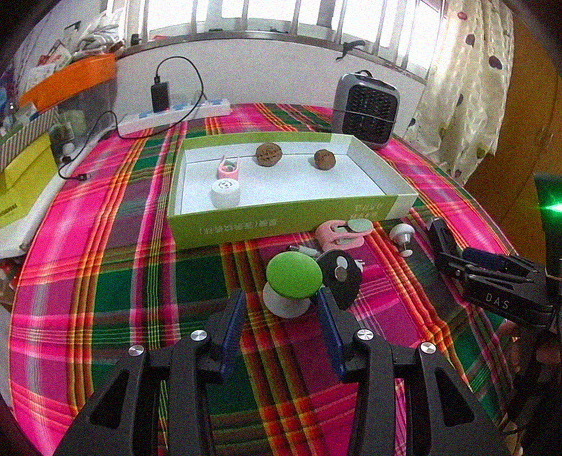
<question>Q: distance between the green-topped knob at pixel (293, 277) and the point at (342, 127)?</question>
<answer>0.300 m</answer>
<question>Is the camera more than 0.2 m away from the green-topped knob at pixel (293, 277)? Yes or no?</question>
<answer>no</answer>
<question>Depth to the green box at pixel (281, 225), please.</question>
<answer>0.170 m</answer>
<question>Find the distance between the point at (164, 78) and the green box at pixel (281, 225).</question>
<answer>0.578 m</answer>
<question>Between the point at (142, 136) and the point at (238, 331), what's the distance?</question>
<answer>0.408 m</answer>
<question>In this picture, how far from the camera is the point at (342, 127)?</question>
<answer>0.316 m</answer>
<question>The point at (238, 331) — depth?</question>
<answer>0.094 m</answer>
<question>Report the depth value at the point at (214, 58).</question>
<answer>0.404 m</answer>
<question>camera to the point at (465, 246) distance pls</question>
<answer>0.208 m</answer>
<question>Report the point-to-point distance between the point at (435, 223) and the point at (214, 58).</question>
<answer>0.614 m</answer>
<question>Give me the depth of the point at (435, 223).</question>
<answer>0.198 m</answer>
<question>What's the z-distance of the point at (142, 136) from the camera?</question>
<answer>0.318 m</answer>
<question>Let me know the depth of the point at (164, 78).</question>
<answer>0.401 m</answer>
